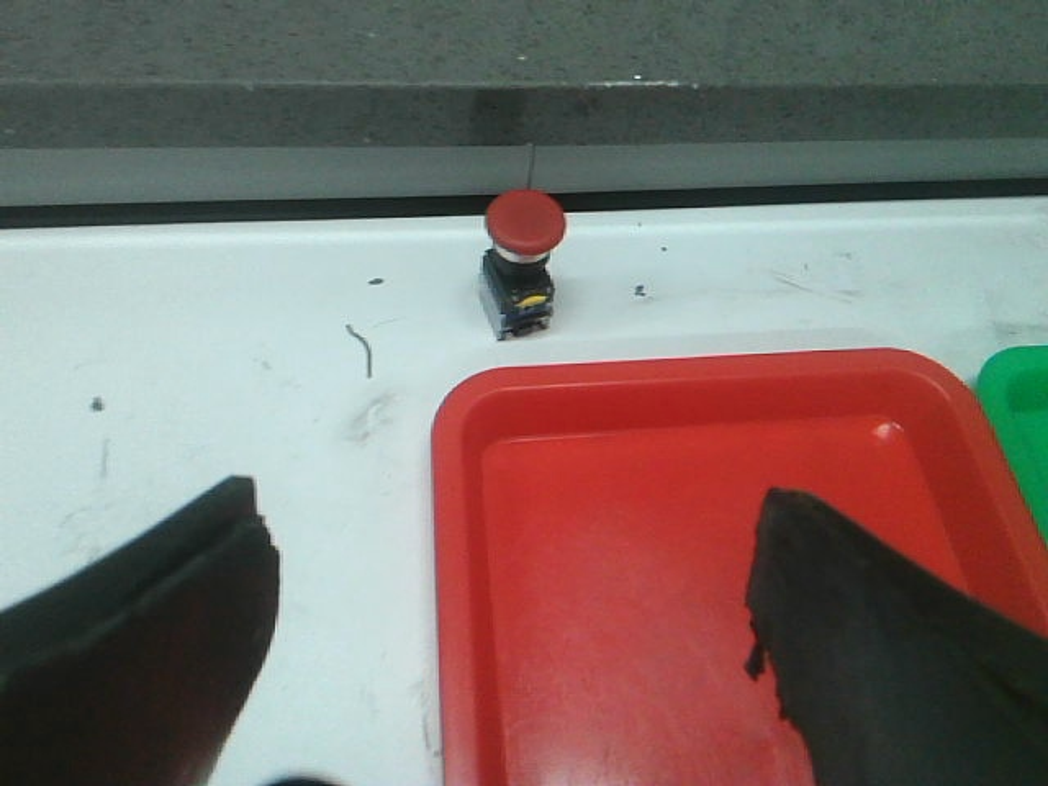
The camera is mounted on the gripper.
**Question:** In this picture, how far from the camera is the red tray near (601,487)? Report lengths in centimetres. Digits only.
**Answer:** 37.7

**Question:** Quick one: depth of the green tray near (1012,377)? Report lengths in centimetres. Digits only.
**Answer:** 40.0

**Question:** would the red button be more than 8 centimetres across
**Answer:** no

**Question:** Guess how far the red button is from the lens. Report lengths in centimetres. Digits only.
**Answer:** 37.0

